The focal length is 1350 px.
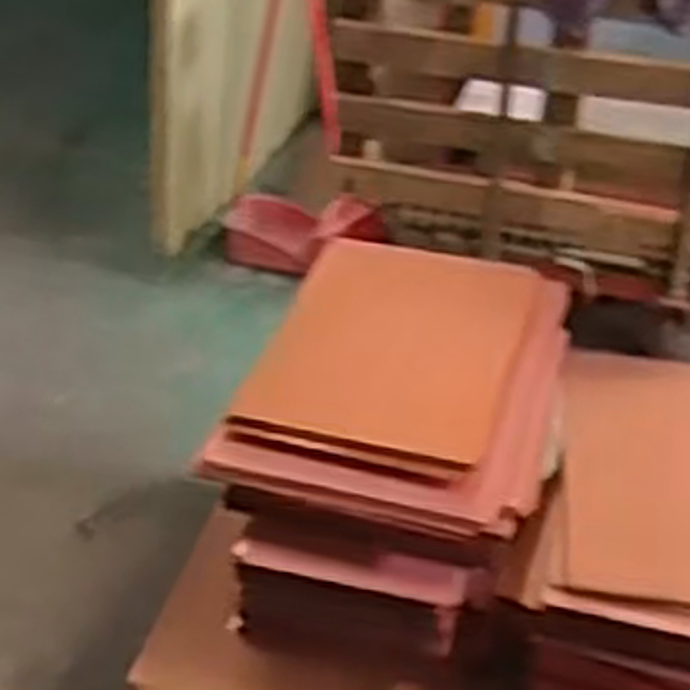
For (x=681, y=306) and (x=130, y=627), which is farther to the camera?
(x=681, y=306)

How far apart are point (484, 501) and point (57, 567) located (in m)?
0.919

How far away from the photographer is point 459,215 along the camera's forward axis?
2.920 meters

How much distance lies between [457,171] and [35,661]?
1.387 meters

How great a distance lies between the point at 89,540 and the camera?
231.5 cm

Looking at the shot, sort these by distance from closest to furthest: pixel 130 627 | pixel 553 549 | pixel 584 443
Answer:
pixel 553 549 < pixel 584 443 < pixel 130 627

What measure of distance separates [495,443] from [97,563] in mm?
872

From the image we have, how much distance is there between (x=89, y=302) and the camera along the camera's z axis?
114.09 inches

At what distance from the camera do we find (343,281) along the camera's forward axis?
6.008 ft

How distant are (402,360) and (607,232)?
120.2 centimetres

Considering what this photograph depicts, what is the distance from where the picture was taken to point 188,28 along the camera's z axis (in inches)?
113.84

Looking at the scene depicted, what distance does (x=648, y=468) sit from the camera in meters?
1.746

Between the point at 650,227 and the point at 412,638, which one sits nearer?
the point at 412,638

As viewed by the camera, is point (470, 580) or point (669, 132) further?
point (669, 132)

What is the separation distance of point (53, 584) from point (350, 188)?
1.167 meters

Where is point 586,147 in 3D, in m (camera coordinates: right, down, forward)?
(0.484, -0.395, 2.714)

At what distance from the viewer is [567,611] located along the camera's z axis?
1.577 m

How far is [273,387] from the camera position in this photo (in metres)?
1.671

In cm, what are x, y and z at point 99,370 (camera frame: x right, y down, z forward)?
(-49.9, 5.1, 274.4)

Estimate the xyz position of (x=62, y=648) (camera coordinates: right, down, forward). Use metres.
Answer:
(-0.426, 0.458, 2.037)

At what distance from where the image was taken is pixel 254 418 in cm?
164.2

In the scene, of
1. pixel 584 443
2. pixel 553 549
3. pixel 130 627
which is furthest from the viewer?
pixel 130 627

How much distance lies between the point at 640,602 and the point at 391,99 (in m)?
1.526
